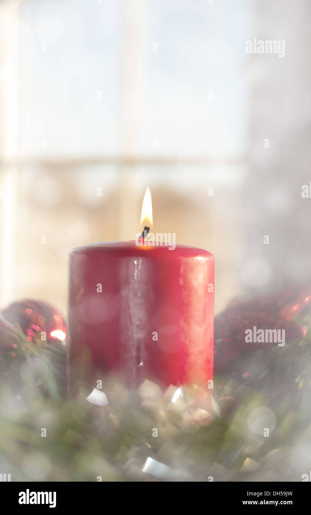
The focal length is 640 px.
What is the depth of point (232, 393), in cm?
29.7
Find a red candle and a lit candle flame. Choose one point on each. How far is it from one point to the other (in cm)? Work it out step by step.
Red candle: pixel (140, 314), depth ≈ 29.1 cm
Lit candle flame: pixel (147, 209), depth ≈ 34.0 cm
Offset across the image ≈ 5.2 cm
Depth offset = 34.0 - 29.1 = 4.9 cm
Total distance = √(offset across the image² + depth offset²) = √(5.2² + 4.9²) = 7.1 cm
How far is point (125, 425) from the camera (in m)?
0.262
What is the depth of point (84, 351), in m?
0.297
